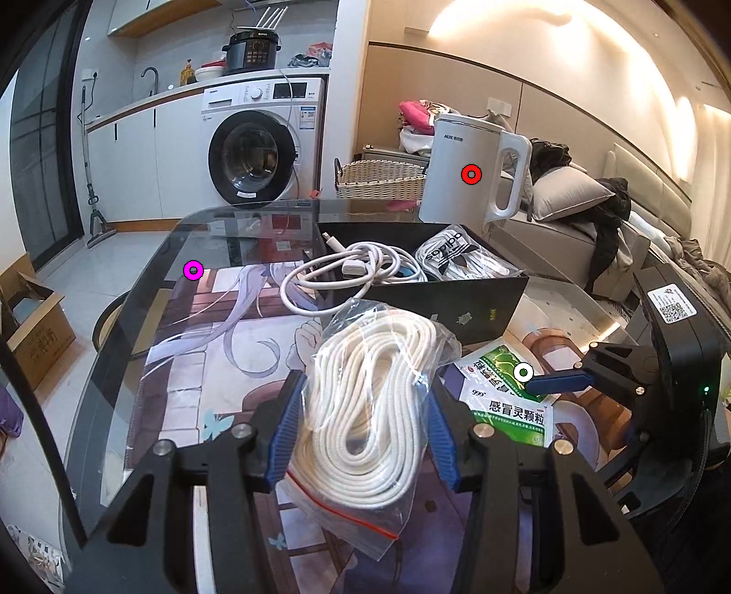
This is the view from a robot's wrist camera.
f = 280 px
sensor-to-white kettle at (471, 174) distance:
43.0 centimeters.
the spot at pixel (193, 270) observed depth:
32.9 centimeters.
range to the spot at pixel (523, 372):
22.1 centimeters.
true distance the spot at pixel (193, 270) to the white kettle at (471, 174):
46.8 centimeters.
